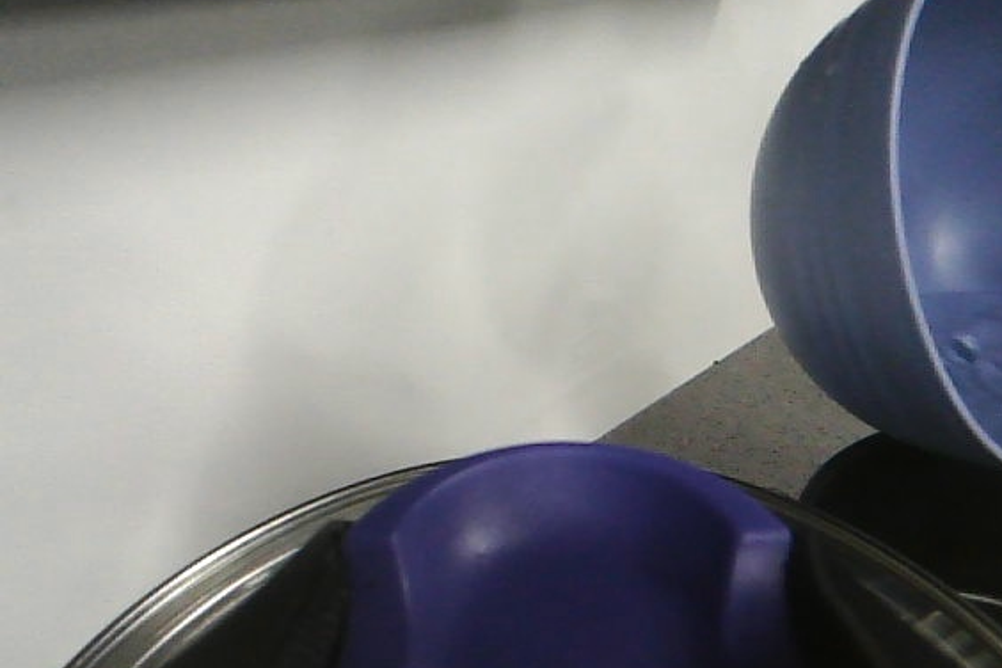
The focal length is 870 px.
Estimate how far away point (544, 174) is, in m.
0.414
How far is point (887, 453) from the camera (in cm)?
31.9
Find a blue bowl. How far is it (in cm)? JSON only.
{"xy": [571, 633], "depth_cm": 9.7}
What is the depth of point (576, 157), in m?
0.425
